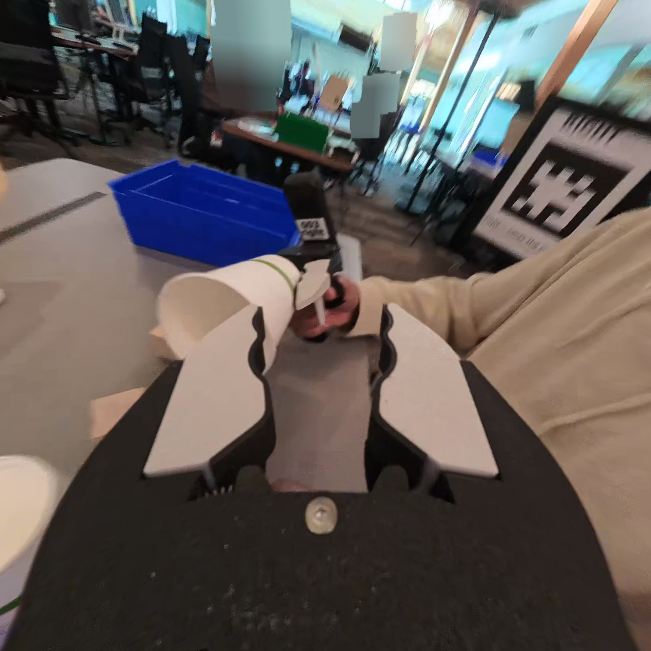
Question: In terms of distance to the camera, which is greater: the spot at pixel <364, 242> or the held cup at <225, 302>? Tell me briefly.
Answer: the spot at pixel <364, 242>

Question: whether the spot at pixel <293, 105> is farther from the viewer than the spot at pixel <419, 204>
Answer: No

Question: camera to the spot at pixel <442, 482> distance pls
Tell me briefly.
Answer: I'd estimate 0.06 m.

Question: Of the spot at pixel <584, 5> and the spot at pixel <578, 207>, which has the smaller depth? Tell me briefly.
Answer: The spot at pixel <578, 207>, I think.

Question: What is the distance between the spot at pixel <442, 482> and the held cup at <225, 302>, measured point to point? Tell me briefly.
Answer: 0.17 m or so.

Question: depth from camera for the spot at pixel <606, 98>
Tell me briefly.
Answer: 3.58 m.

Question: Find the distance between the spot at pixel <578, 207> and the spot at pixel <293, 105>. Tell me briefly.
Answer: I'd say 2.92 m.

